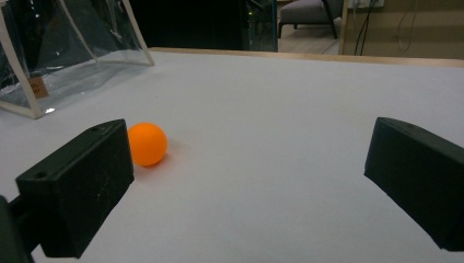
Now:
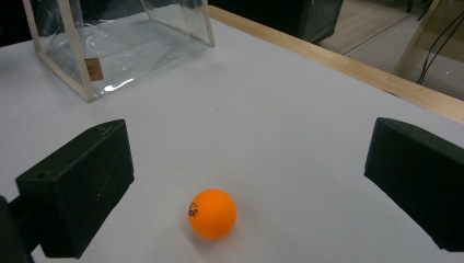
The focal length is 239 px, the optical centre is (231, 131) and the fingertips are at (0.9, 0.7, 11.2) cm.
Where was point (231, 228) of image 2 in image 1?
[166, 156]
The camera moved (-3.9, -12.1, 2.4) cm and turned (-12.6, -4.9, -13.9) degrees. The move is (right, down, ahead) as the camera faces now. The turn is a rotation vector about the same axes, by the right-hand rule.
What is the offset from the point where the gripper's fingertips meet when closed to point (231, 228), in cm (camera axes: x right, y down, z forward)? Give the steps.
Same point in image 1: (166, 156)
Lens distortion: small
Corrected for the turn = (166, 156) rotated by (12.6, 4.9, 13.9) degrees = (189, 90)
Parallax in y = 90 - 228 = -138 px
Pixels from centre = 90 - 131 = -41 px
Depth = (focal length * move down - pixels from centre * move ahead) / parallax = (239 * (-12.1) - (-41) * 2.4) / (-138) = (-2891.9 - (-98.4)) / (-138) = -2793.5 / (-138) = 20.2 cm
Right of the camera = (x - centre x) * depth / focal length = (231 - 231) * 20.2 / 239 = 0.0 cm
Down from the camera = (y - centre y) * depth / focal length = (228 - 131) * 20.2 / 239 = 8.2 cm
From the fingertips = (right, down, depth) - fingertips = (0.0, 8.2, 20.2) - (0.9, 0.7, 11.2) = (-0.9, 7.5, 9.0) cm
Between the fingers? no
